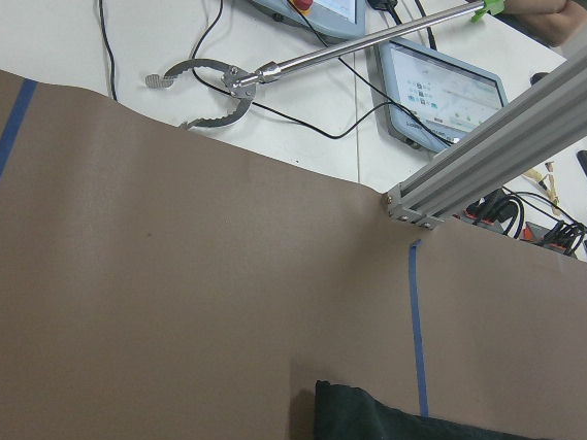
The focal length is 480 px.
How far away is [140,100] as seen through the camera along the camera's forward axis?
22.73 inches

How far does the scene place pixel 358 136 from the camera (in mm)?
732

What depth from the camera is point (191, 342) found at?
1.240 feet

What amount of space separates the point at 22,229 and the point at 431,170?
1.210 feet

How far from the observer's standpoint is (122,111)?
1.424 feet

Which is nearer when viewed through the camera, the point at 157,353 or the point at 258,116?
the point at 157,353

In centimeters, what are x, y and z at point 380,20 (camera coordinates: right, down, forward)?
(16.2, -37.4, 89.8)

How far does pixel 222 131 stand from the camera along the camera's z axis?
0.611 m

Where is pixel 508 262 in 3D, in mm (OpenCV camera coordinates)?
(271, 53, 603)

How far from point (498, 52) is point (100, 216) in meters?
0.984

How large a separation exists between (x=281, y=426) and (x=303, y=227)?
185 millimetres

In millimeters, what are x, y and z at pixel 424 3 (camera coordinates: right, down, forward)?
(273, -451, 1001)

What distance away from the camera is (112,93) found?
0.562 meters

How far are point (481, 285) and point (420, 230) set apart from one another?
10.1 centimetres

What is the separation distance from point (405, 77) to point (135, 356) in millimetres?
644

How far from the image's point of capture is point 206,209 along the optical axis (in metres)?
0.434

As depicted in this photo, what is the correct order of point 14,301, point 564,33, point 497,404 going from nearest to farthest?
point 14,301
point 497,404
point 564,33

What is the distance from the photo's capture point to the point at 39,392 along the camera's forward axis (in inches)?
12.51

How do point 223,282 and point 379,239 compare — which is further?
point 379,239

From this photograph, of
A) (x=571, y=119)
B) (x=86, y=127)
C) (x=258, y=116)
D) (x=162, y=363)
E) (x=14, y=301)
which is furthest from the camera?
(x=258, y=116)

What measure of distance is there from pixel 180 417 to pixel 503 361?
0.363 meters

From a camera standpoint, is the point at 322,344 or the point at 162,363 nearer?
the point at 162,363

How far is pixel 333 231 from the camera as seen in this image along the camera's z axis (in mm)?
491
